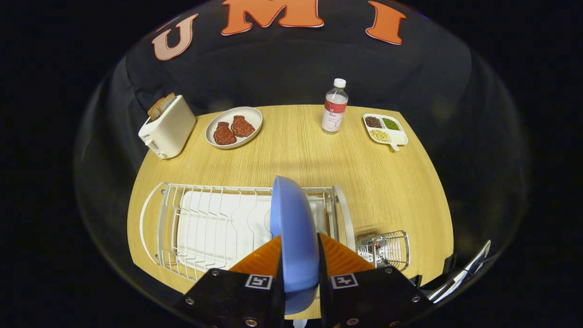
**Question:** Please compute the straight-line distance between the wooden table at pixel 396,185 and pixel 172,159. Give it in inches. Number only.
**Answer:** 27.0

**Question:** Need the closer of pixel 172,159 and the wooden table at pixel 396,185 to the camera.
**Answer:** wooden table at pixel 396,185

**Question:** Is pixel 428,145 farther from the camera than pixel 410,233?
**Answer:** Yes.

**Question:** Length of the straight line joining pixel 349,181 and pixel 422,147 (inches)? Number only.
**Answer:** 13.3

**Question:** Quick one: depth of pixel 182,206 (inches)? Number only.
**Answer:** 12.7

**Question:** Let me know the depth of pixel 238,245. Give it in inches. Number only.
**Answer:** 10.9

